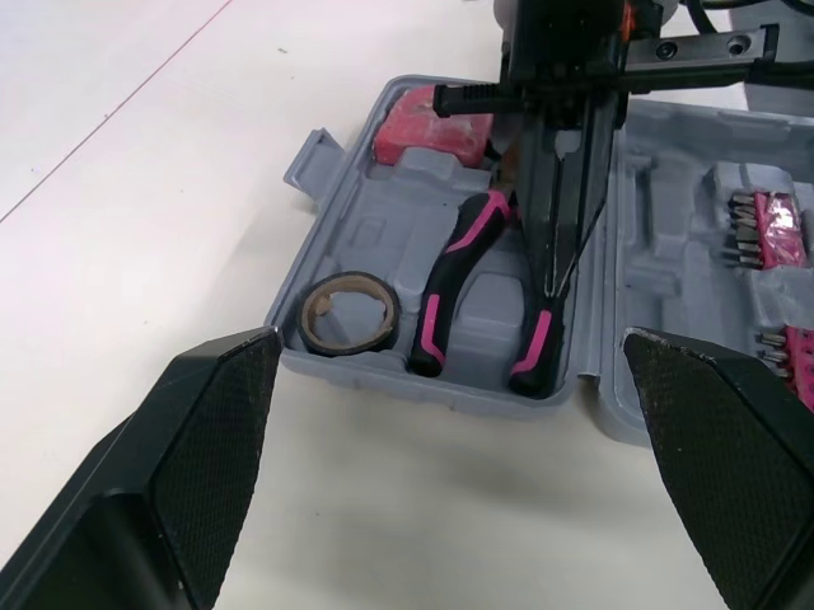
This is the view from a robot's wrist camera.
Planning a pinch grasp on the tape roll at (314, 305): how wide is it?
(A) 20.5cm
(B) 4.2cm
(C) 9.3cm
B
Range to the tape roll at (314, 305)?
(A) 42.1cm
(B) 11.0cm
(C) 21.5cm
C
